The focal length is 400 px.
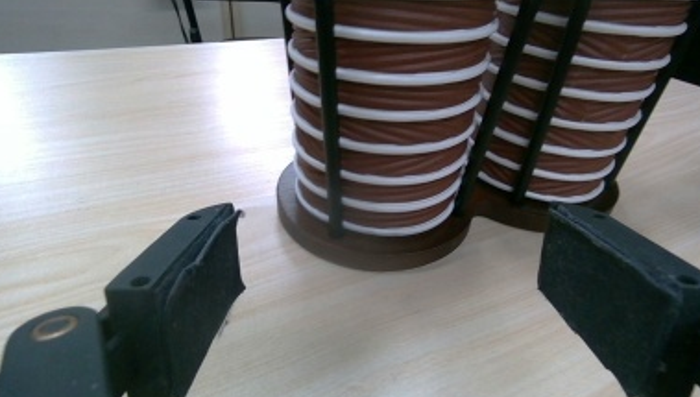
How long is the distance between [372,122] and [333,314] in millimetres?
79

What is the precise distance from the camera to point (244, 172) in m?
0.248

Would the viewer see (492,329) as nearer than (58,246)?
Yes

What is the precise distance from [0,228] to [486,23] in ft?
0.784

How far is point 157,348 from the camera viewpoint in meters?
0.066

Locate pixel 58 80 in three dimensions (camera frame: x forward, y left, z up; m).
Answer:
(0.350, 0.256, 0.104)

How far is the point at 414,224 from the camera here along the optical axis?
18.6cm

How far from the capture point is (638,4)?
16.1 centimetres

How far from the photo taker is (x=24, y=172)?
0.233 meters

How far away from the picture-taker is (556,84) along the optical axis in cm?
17.7

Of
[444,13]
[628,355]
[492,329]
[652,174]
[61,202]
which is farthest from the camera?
[652,174]

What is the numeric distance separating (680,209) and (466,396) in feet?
0.670

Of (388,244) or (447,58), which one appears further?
(388,244)

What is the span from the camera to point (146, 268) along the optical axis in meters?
0.070

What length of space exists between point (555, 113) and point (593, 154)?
0.104 ft

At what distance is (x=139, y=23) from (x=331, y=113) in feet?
4.872

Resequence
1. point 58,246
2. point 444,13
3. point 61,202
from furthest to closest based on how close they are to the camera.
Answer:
point 61,202, point 58,246, point 444,13

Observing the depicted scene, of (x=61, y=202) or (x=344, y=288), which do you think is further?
(x=61, y=202)

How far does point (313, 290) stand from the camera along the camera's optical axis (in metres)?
0.175

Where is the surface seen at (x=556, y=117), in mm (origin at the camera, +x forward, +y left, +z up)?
(191, -99, 39)

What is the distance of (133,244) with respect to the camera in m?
0.190

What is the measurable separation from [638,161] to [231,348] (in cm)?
30.6

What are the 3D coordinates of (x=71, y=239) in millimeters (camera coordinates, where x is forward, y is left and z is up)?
(191, 133, -19)
